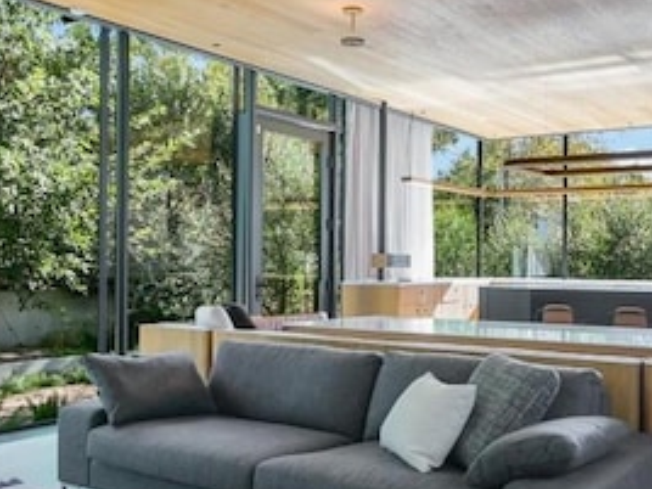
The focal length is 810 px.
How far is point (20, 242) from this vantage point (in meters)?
5.95

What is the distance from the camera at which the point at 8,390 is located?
5944 mm

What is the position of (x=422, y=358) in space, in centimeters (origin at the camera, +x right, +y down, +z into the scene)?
(44, 52, 361)

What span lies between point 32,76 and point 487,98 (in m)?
4.32

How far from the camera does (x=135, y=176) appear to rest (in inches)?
257

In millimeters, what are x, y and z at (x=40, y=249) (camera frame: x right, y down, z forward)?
(-1984, 52, 6045)

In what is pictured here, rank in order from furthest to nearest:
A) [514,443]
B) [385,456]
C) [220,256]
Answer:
[220,256] → [385,456] → [514,443]

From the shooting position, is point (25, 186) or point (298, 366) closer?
point (298, 366)

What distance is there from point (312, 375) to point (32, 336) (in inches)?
114

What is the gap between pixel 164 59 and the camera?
6.85 m

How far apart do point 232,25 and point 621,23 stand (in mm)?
2812

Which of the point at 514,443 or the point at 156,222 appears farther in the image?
the point at 156,222

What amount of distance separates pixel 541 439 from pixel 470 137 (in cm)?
871

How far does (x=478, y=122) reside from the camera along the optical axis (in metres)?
9.68

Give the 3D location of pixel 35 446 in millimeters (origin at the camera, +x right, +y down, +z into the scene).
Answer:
(-1905, 1361, 5620)

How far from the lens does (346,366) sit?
3861mm

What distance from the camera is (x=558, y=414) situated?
10.2 ft

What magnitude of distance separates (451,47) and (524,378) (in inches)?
156

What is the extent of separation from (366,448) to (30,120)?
383 centimetres

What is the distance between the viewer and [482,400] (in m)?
3.09

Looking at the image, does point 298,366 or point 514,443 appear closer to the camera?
point 514,443

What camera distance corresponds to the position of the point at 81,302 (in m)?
6.30

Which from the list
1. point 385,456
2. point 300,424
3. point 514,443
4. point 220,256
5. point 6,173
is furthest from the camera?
point 220,256
